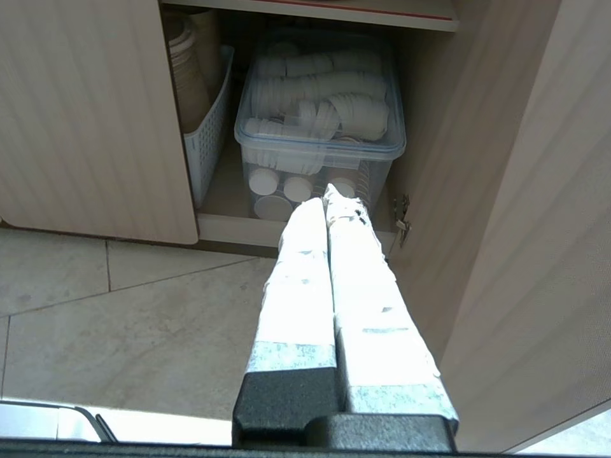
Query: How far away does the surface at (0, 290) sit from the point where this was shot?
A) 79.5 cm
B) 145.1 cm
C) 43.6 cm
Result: A) 79.5 cm
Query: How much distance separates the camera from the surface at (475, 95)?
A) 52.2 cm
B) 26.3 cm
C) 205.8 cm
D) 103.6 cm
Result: A) 52.2 cm
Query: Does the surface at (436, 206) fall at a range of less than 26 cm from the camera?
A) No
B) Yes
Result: A) No
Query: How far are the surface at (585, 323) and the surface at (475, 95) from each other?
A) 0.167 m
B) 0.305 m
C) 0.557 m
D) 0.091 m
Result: B) 0.305 m
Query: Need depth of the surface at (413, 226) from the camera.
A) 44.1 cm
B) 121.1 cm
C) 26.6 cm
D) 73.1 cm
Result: D) 73.1 cm
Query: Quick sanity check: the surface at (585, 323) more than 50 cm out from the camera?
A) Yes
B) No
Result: B) No
